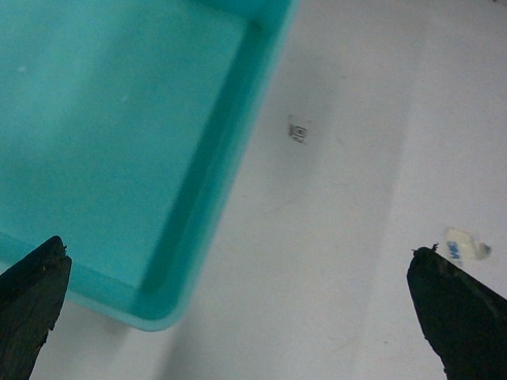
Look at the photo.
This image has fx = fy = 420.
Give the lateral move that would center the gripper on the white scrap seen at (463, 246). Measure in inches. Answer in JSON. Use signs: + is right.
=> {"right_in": 6.9}
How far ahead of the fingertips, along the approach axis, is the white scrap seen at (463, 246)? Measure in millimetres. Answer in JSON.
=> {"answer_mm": 149}
